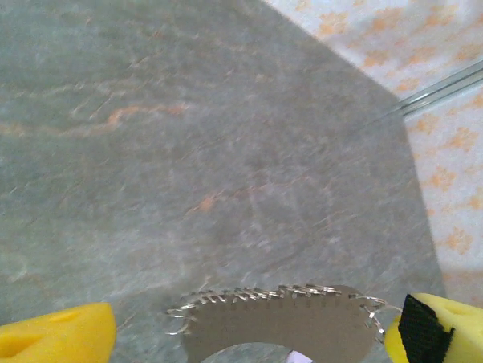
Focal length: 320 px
Along the hand's own axes, what displacement gets it to the unmarked lilac key at (x=298, y=361)? Roughly is fine. Write numbers in words. Answer: right two inches, down nine inches, forward six inches
